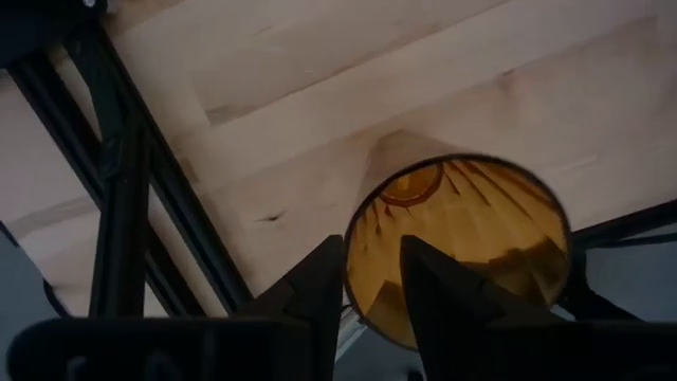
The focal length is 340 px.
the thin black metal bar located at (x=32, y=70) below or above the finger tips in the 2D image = above
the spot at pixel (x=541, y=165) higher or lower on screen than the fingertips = higher
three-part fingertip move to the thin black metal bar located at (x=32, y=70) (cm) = left 24.9, up 5.5, forward 18.1
